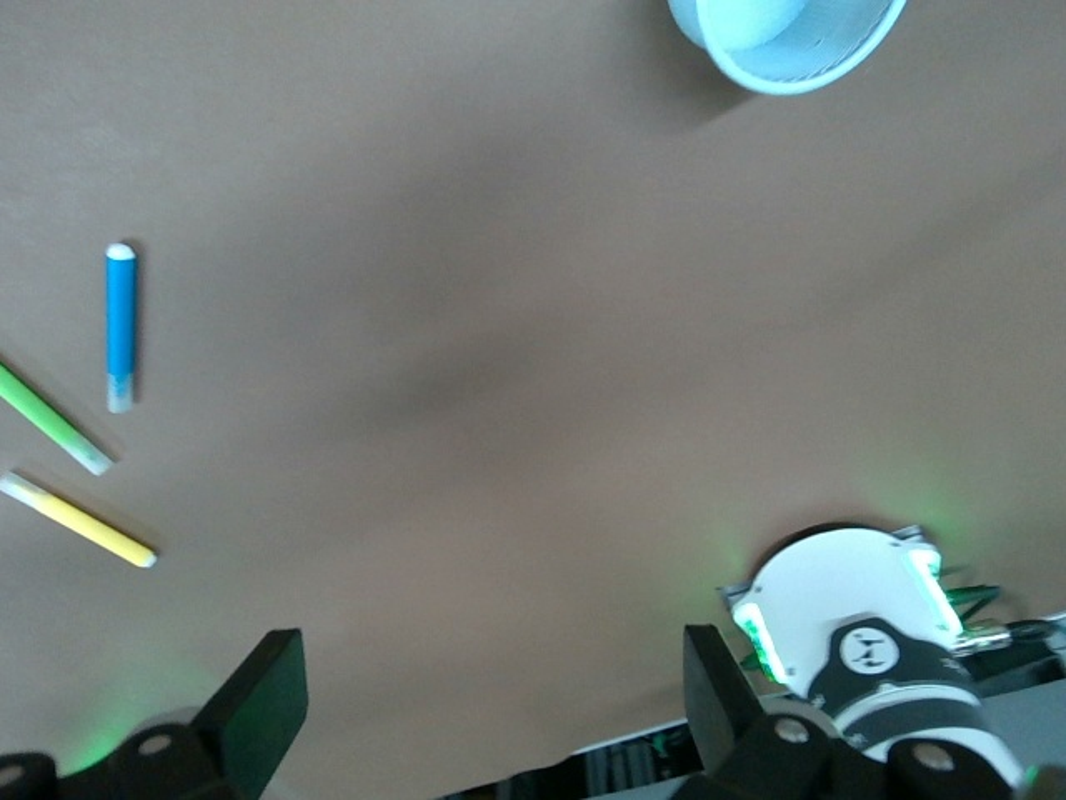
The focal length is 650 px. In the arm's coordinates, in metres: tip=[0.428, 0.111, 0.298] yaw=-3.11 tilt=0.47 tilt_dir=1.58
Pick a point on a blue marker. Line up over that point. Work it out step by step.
Blue marker: pixel (119, 325)
Spot straight below the gripper: (519, 233)
Offset right in the picture ≈ -0.274 m
Offset up in the picture ≈ -0.056 m
Picture right, in the arm's axes = (cos(yaw), sin(yaw)) = (cos(-3.11), sin(-3.11)) = (-1.000, -0.032)
Picture up, in the arm's axes = (-sin(yaw), cos(yaw)) = (0.032, -1.000)
Move = offset right × picture right + offset up × picture up = -0.274 × (-1.000, -0.032) + (-0.056) × (0.032, -1.000) = (0.272, 0.065) m
Goal = tip + move = (0.428, 0.111) + (0.272, 0.065) = (0.700, 0.176) m
Length of the move = √(0.272² + 0.065²) = 0.280 m
Lined up already (within 0.02 m)? 0.280 ≥ 0.02, so no
